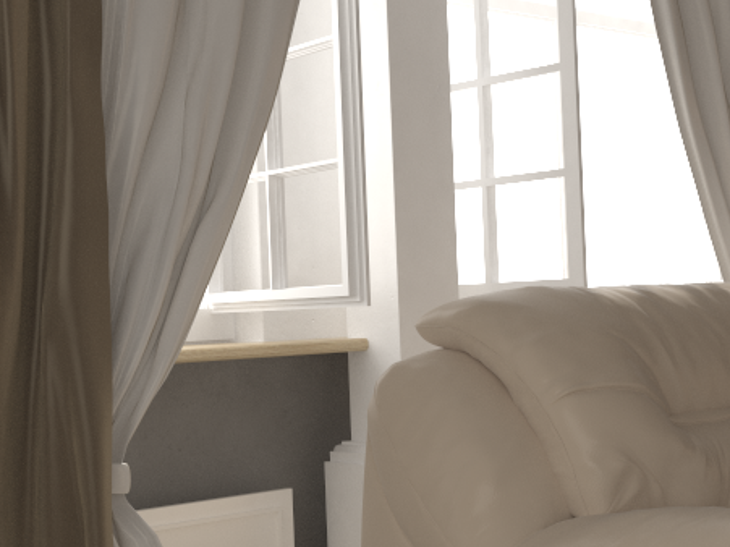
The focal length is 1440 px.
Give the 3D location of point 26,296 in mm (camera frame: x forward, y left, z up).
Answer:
(2514, 569, -40)

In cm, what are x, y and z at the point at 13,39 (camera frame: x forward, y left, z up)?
(242, 57, 38)

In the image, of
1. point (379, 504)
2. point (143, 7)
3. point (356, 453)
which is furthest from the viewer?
point (356, 453)

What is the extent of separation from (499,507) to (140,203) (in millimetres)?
936

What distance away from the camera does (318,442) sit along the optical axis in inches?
148

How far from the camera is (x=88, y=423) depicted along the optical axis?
2459 mm

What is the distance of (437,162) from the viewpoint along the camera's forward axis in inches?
141

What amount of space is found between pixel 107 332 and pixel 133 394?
196mm

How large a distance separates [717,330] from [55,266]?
45.3 inches

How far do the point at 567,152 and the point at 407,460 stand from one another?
1517 millimetres

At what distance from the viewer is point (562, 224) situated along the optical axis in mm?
4567

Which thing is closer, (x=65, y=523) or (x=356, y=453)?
(x=65, y=523)

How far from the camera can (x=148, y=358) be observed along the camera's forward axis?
2.67 metres

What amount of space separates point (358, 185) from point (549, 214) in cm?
157

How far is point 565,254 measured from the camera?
179 inches

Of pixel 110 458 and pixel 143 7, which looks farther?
pixel 143 7

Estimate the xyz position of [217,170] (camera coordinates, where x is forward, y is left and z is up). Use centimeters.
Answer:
(279, 28, 20)

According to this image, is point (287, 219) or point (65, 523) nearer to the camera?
point (65, 523)

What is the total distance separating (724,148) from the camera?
12.3ft

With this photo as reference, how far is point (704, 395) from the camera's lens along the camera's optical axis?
95.3 inches

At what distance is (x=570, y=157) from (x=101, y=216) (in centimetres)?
148

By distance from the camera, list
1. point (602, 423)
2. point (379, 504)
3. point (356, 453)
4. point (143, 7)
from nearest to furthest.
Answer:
point (602, 423) → point (379, 504) → point (143, 7) → point (356, 453)

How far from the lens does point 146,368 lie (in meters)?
2.67
